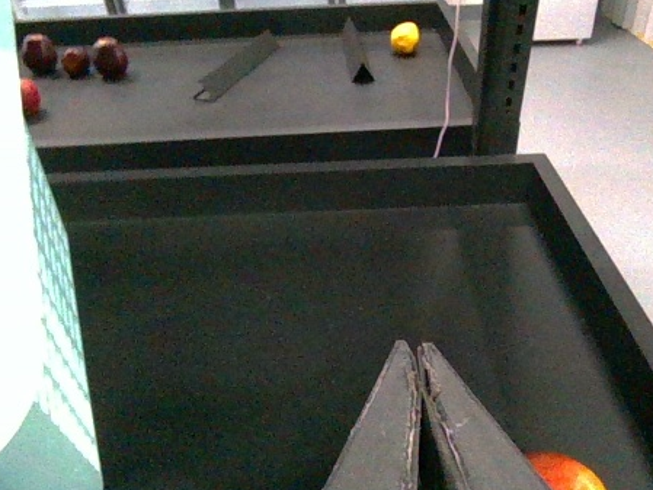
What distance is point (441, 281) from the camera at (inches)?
About 28.5 inches.

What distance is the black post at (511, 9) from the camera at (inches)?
About 27.6 inches.

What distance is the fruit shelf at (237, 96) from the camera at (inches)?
About 47.7 inches.

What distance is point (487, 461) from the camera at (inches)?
About 2.7 inches.

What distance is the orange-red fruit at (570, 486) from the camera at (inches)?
About 17.4 inches.

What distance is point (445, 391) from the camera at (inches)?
About 3.3 inches.

